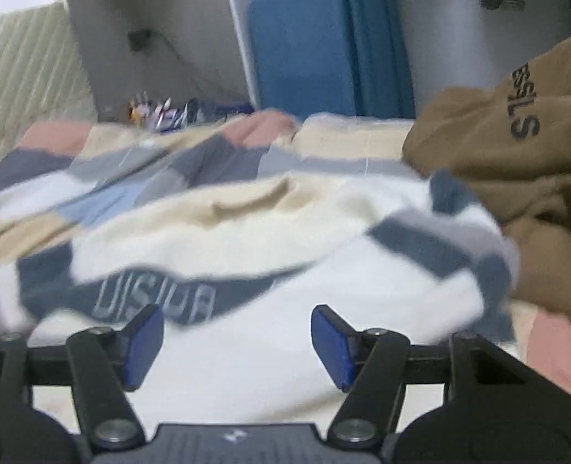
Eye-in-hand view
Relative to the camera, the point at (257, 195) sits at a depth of 54.1 centimetres.
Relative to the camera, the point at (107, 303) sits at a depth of 37.3 centimetres.
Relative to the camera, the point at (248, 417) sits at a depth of 22.7 centimetres.
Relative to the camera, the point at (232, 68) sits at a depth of 143.2 centimetres.
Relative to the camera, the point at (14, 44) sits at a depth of 87.4 centimetres.
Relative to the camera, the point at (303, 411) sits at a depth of 23.2 centimetres.
